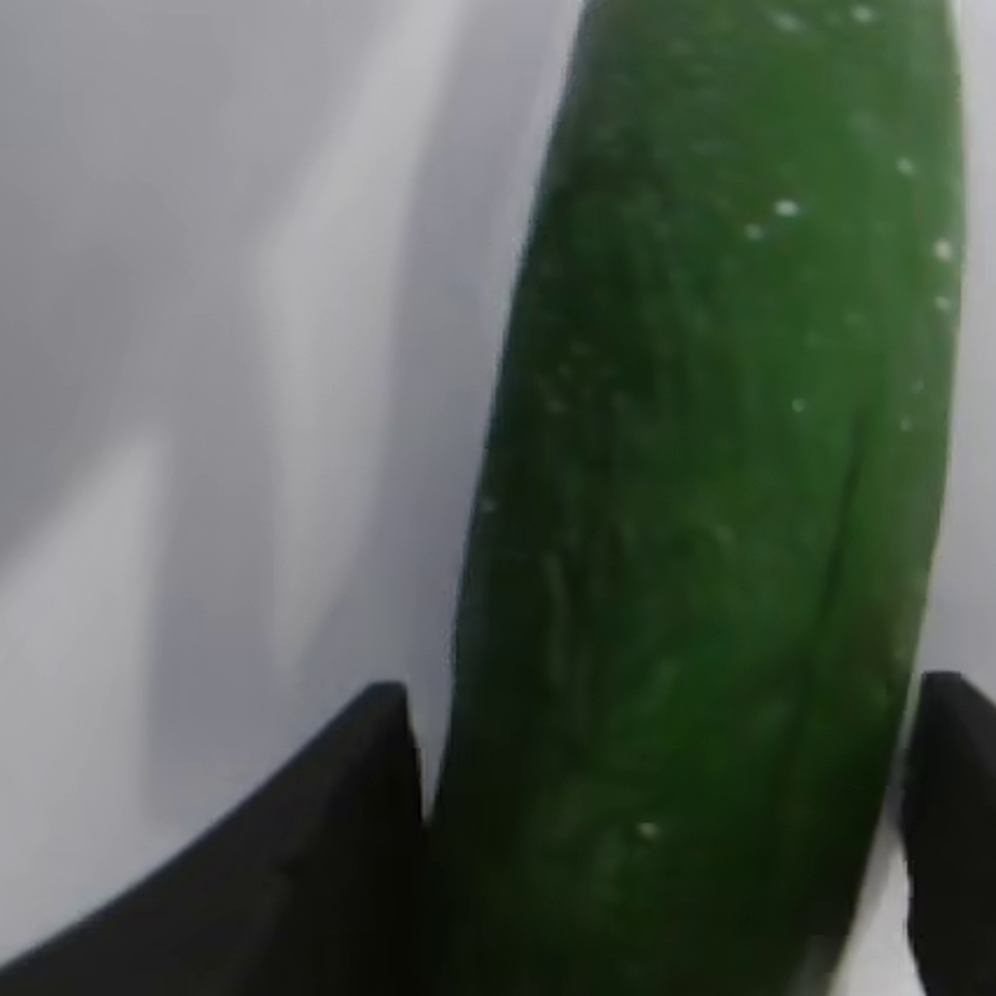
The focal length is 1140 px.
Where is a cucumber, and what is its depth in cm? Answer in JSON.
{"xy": [711, 501], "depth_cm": 9.0}
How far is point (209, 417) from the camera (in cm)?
15.5
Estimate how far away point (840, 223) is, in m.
0.092
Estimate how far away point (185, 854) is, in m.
0.085
